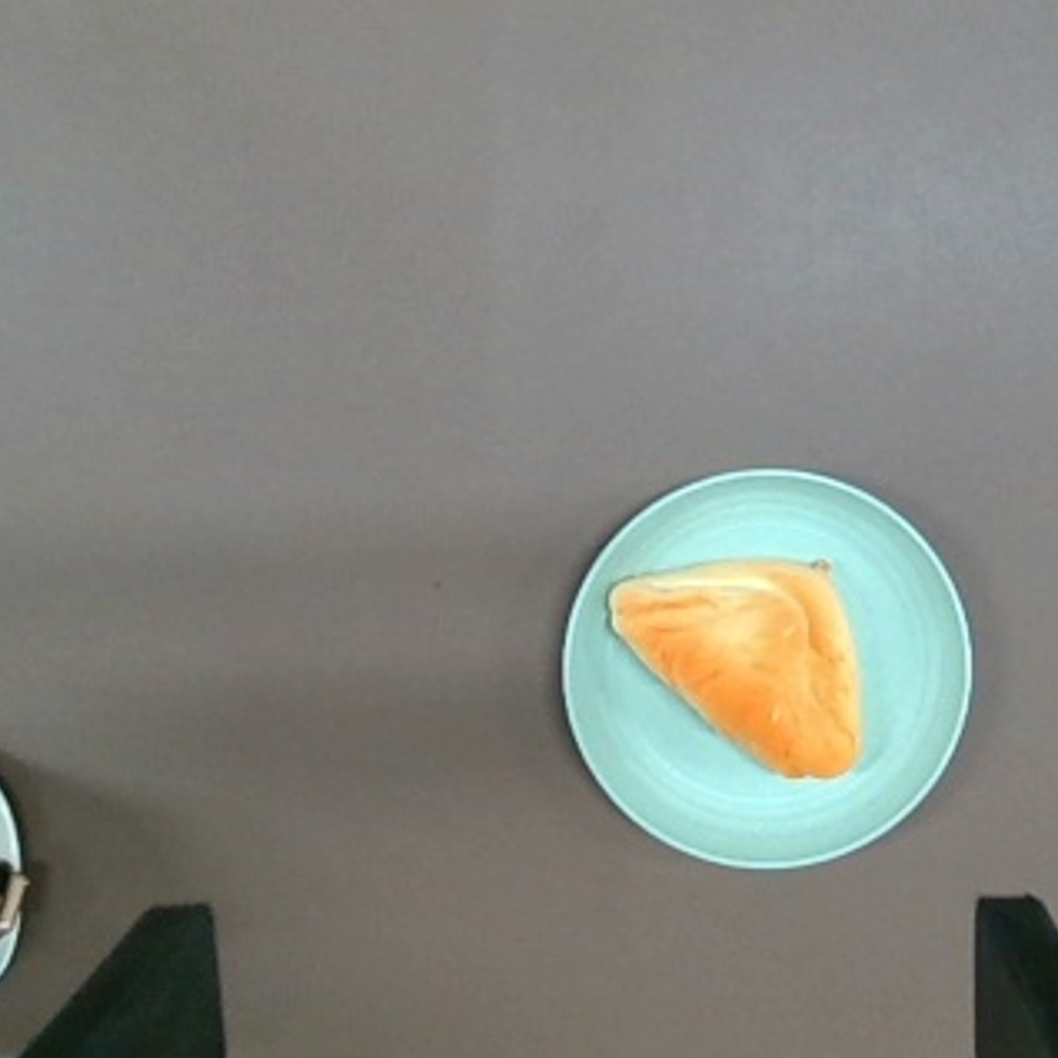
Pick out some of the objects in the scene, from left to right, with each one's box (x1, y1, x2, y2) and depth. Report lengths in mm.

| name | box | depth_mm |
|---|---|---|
| light green plate | [562, 469, 971, 868] | 643 |
| bread slice | [609, 559, 862, 779] | 610 |

